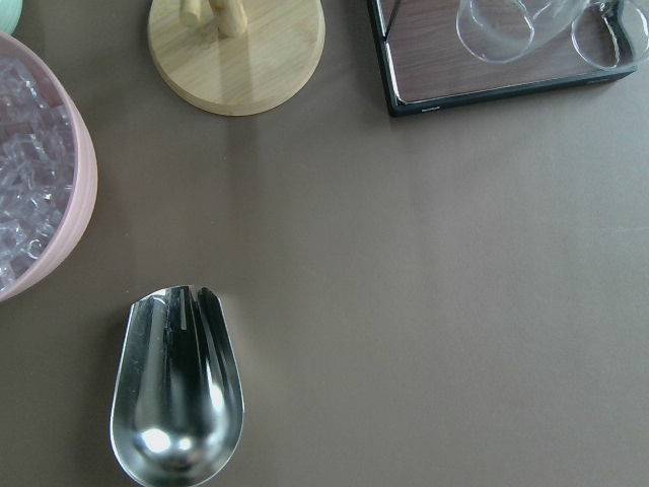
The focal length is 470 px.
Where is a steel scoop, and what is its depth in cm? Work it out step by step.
Pixel: (176, 416)
Edge pixels: (116, 386), (239, 386)
Span in pixels = 239 - 116 = 123 px
Physical span: about 9.3 cm
Distance from the camera = focal length * physical span / span in pixels = 470 * 9.3 / 123 = 35.5 cm
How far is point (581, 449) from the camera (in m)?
0.386
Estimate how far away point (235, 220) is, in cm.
39.9
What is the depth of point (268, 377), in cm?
38.6
